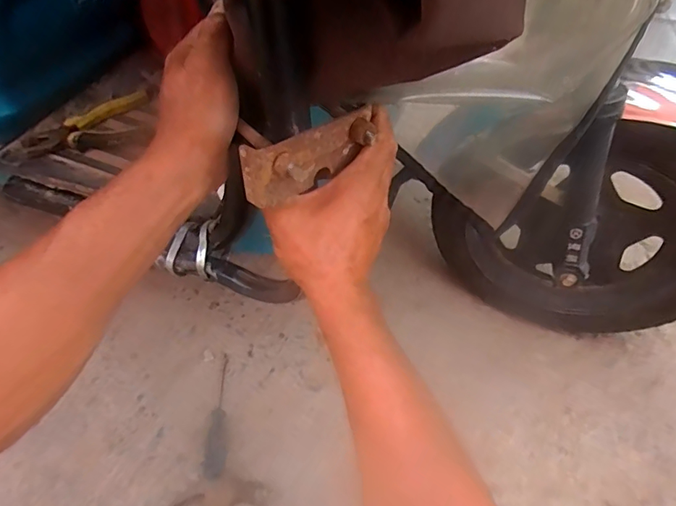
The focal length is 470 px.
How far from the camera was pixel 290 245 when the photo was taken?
346mm

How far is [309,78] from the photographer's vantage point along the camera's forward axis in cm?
29.8

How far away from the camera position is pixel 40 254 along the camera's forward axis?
0.295 metres

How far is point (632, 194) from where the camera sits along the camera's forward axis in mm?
668

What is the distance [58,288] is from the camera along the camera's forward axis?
0.966 feet

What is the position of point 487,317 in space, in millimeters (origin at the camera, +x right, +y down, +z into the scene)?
(281, 122, 890)

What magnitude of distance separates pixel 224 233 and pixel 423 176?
0.233m

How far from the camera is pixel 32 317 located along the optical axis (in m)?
0.288

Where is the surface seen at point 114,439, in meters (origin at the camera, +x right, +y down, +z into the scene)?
(-0.323, 0.270, 0.684)

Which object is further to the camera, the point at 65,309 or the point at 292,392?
the point at 292,392

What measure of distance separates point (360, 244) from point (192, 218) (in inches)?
11.89

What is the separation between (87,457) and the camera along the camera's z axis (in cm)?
66.6

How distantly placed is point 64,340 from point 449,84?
0.328m

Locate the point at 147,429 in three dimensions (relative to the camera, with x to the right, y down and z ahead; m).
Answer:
(-0.281, 0.260, 0.698)

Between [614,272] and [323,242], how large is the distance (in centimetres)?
63.6

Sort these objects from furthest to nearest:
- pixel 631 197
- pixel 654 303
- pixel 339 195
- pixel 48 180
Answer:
pixel 654 303, pixel 631 197, pixel 48 180, pixel 339 195

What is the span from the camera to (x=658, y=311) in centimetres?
74.9

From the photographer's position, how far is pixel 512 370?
81.9 cm

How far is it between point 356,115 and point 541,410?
64.3 centimetres

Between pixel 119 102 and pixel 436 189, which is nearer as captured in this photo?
pixel 436 189

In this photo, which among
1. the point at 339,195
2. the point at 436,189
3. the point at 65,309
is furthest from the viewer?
the point at 436,189

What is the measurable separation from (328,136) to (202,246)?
0.279 meters

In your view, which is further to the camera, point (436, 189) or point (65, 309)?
point (436, 189)
